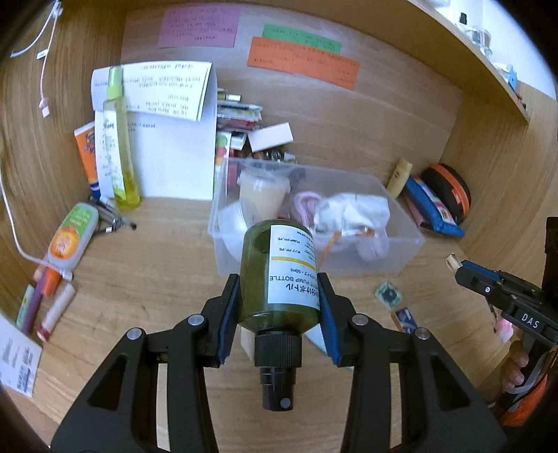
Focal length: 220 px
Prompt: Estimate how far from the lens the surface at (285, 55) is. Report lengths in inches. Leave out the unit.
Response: 11.6

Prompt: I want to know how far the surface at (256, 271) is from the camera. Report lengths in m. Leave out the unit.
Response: 0.095

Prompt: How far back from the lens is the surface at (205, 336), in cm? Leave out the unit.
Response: 7.1

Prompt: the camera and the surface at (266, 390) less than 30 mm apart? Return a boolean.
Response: false

